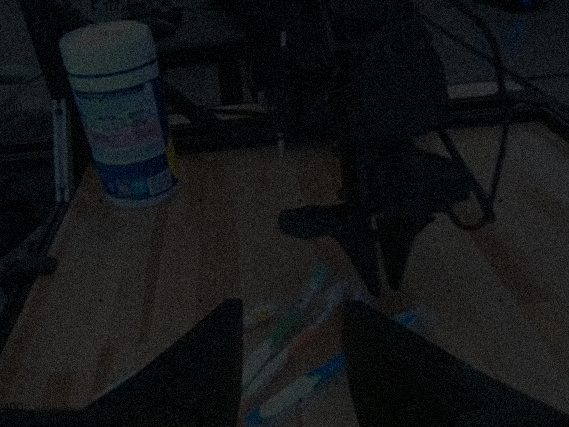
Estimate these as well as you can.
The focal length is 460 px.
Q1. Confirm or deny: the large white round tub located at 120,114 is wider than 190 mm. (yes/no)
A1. No

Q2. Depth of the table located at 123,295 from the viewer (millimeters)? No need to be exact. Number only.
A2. 489

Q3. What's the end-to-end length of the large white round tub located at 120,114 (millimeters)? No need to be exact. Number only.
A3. 225

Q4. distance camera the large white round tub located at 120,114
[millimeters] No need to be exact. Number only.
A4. 533

